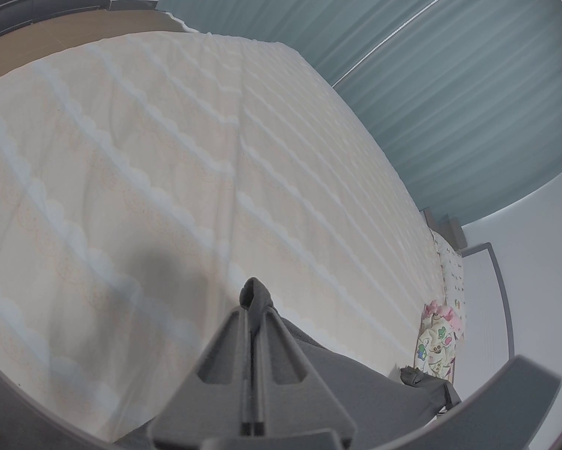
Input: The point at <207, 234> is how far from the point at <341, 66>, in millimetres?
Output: 1471 mm.
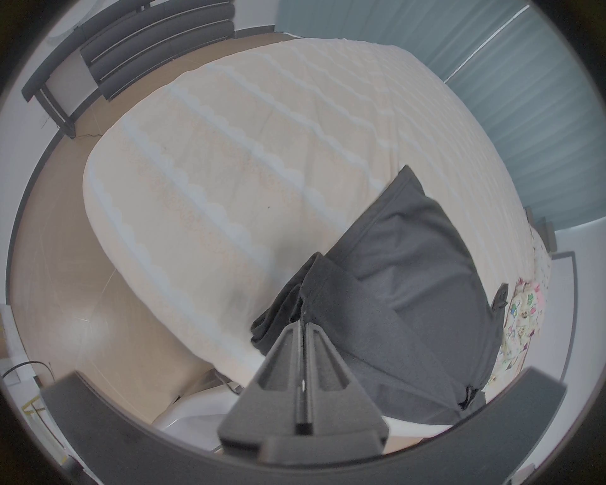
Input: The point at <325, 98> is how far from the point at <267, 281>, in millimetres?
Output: 268 mm.
